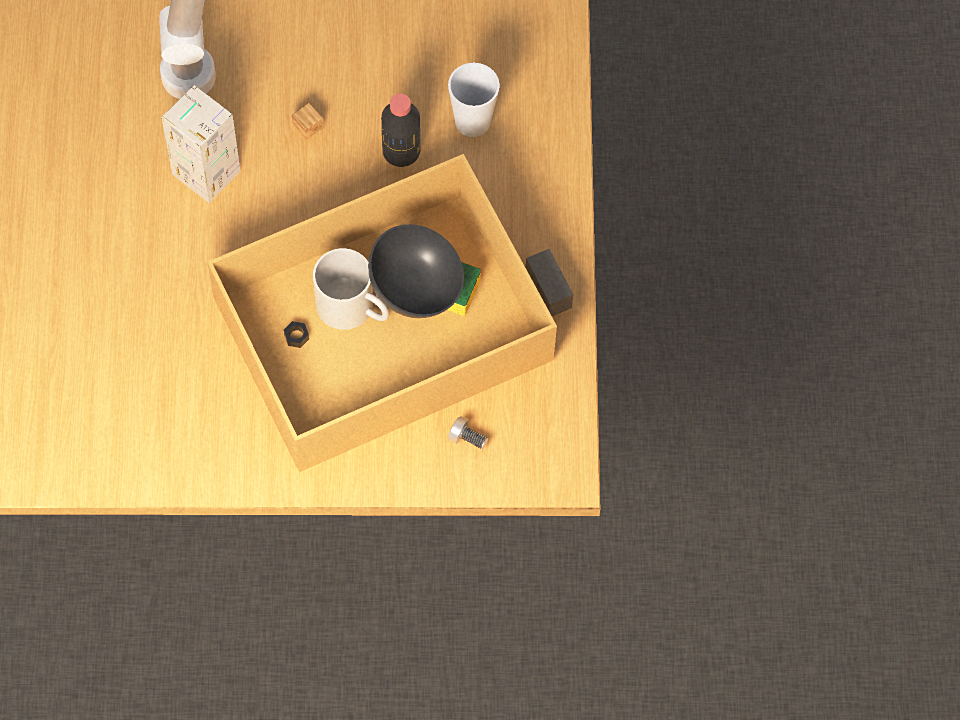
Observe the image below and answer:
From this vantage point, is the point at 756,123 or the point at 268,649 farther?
the point at 756,123

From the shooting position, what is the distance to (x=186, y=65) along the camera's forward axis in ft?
13.078

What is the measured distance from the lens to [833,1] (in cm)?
520.0

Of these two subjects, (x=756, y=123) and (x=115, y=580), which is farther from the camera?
(x=756, y=123)

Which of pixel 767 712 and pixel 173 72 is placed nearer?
pixel 173 72

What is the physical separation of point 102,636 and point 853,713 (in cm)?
129.6

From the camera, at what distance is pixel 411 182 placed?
3878 mm

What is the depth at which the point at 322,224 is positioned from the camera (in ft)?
12.677

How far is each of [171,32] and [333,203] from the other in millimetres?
342

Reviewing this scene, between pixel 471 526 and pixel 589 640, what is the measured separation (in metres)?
0.291

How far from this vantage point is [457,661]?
15.302 feet

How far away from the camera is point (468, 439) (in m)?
3.816

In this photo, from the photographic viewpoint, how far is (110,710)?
15.155ft

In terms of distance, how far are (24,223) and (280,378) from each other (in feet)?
1.487

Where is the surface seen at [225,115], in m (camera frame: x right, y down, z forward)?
(-0.360, -0.346, 3.840)

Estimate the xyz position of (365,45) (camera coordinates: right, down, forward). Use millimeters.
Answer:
(-173, -475, 4093)

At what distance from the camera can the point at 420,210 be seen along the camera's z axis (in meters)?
3.973
